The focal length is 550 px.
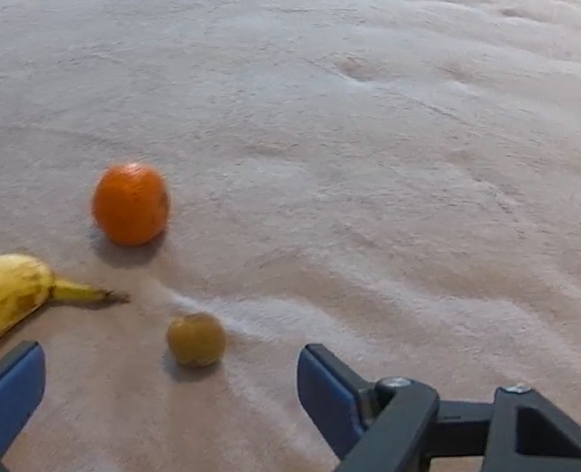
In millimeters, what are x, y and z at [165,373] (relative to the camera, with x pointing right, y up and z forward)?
(-59, -67, 259)

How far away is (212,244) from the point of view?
320mm

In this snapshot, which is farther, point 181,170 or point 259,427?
point 181,170

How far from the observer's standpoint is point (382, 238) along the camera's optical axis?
1.103 ft

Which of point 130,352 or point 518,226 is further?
point 518,226

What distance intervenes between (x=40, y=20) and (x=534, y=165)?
1.616ft

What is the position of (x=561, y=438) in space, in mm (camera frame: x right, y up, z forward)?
(45, -32, 78)

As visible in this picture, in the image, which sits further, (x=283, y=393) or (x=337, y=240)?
(x=337, y=240)

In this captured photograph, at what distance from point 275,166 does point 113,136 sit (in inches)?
4.70

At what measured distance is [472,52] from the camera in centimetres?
54.1

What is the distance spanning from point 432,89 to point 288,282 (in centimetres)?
26.0

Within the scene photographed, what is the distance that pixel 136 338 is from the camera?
0.889 ft

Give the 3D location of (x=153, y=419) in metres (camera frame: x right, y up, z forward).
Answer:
(-0.061, -0.085, 0.242)

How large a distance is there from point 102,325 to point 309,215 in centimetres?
14.2

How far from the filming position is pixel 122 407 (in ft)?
0.799

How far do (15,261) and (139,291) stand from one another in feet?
0.226

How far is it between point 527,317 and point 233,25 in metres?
0.382

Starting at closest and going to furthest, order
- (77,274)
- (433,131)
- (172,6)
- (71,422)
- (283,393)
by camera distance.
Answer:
(71,422), (283,393), (77,274), (433,131), (172,6)

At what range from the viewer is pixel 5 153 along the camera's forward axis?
356 millimetres

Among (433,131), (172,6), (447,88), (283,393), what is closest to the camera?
(283,393)

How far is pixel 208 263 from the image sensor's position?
0.309 meters

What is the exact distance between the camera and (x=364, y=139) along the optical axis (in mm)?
406

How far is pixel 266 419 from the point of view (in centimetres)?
24.9
